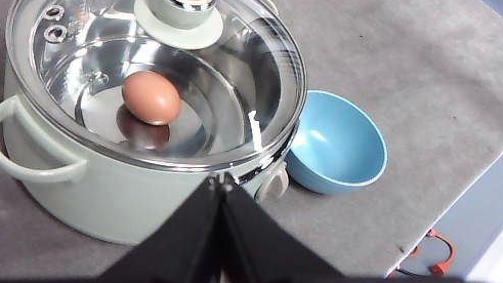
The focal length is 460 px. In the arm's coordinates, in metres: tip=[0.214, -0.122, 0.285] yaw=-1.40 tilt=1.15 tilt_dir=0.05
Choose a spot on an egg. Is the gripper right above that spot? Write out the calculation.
Egg: pixel (149, 97)
Going straight down, the gripper lands: below the picture
Error right in the picture: about -0.015 m
Error up in the picture: about 0.215 m
Picture right, in the arm's axes = (cos(yaw), sin(yaw)) = (cos(-1.40), sin(-1.40)) = (0.170, -0.985)
Picture up, in the arm's axes = (-sin(yaw), cos(yaw)) = (0.985, 0.170)
Move = error right * picture right + error up * picture up = -0.015 * (0.170, -0.985) + 0.215 * (0.985, 0.170) = (0.209, 0.051) m
Goal = tip + move = (0.214, -0.122) + (0.209, 0.051) = (0.423, -0.071) m
Length of the move = sqrt(0.209^2 + 0.051^2) = 0.215 m
Lined up (within 0.02 m)? 0.215 >= 0.02, so no
